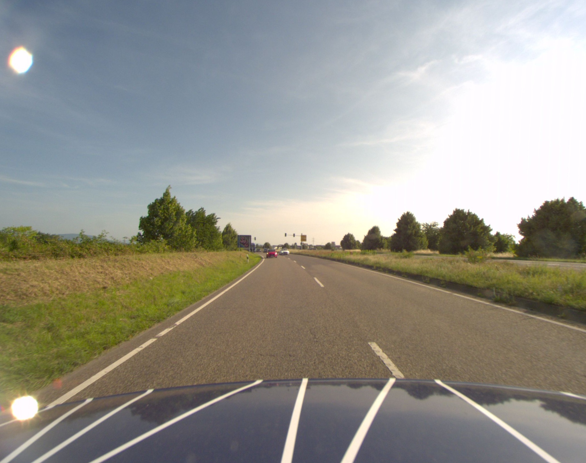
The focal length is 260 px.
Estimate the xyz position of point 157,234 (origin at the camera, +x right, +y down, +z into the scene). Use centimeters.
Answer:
(-972, 25, 1911)

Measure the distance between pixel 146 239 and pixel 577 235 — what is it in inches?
1493

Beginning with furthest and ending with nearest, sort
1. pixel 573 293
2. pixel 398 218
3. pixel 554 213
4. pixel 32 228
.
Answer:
pixel 398 218, pixel 32 228, pixel 554 213, pixel 573 293

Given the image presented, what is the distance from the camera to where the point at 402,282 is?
1054cm

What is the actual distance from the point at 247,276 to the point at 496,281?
40.0 ft

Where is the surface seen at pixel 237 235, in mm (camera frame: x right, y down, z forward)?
(-10747, 916, 50664)

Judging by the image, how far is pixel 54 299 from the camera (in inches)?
213

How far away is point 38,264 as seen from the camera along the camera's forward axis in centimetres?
849

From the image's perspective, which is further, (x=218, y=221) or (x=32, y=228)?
(x=32, y=228)

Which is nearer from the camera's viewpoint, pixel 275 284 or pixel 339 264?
pixel 275 284

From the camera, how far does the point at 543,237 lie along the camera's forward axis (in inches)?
998

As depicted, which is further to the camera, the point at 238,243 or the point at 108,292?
the point at 238,243

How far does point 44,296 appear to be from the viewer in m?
5.31

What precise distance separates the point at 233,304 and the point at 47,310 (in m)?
4.10

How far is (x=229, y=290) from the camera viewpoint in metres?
10.6

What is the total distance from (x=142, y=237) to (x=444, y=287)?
20252mm

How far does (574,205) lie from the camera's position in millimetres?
24725

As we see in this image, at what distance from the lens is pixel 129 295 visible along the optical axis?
7144mm

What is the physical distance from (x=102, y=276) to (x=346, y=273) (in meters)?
11.7

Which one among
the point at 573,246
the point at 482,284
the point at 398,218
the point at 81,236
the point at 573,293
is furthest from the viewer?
the point at 398,218

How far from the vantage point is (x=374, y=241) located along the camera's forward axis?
235 feet

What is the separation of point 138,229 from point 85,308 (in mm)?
15318

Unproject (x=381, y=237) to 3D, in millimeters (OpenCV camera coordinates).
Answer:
(25025, 1796, 71773)
